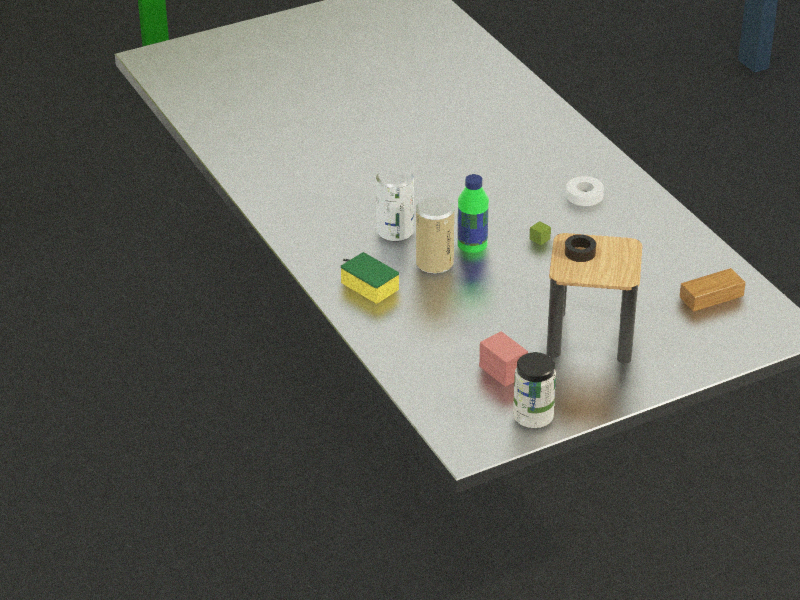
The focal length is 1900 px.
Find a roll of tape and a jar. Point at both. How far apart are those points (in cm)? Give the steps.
Roll of tape: at (584, 185), depth ≈ 348.3 cm
Jar: at (534, 390), depth ≈ 291.5 cm
Gap across the image ≈ 37.4 cm
Depth gap = 348.3 − 291.5 = 56.8 cm
Straight-line distance = √(gap across the image² + depth gap²) = √(37.4² + 56.8²) = 68.0 cm
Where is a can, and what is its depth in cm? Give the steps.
Pixel: (395, 203)
Edge pixels: (395, 166), (395, 240)
Apparent span = 240 − 166 = 74 px
Real span ≈ 13.2 cm
Depth = focal length × real span / apparent span = 1900 × 13.2 / 74 = 338.9 cm
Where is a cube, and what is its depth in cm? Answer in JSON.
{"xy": [540, 233], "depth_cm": 334.0}
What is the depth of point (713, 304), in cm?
321.3
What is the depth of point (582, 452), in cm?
412.6
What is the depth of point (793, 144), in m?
5.090
